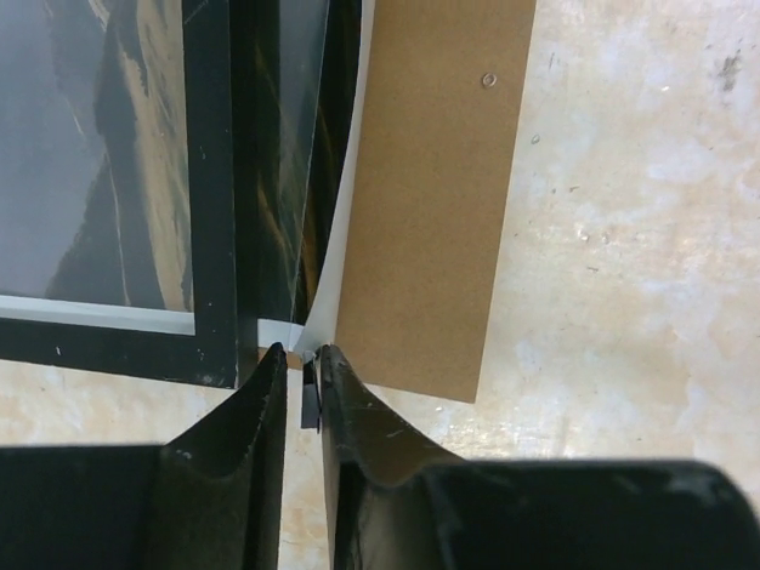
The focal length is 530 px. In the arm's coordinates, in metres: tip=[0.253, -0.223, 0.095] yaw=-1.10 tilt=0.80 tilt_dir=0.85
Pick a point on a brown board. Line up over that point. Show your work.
Brown board: pixel (441, 108)
Spot straight below the gripper: (369, 314)
Offset right in the image ≈ 0.026 m
Offset up in the image ≈ 0.081 m
Image right, in the arm's axes = (cos(yaw), sin(yaw)) = (cos(-1.10), sin(-1.10)) = (0.454, -0.891)
Image up, in the arm's axes = (-sin(yaw), cos(yaw)) = (0.891, 0.454)
Move = offset right * image right + offset up * image up = 0.026 * (0.454, -0.891) + 0.081 * (0.891, 0.454) = (0.084, 0.014) m
Target = tip + move = (0.253, -0.223) + (0.084, 0.014) = (0.337, -0.209) m
Length of the move = sqrt(0.084^2 + 0.014^2) = 0.085 m
Lined up before the move (within 0.02 m)? 0.085 >= 0.02, so no
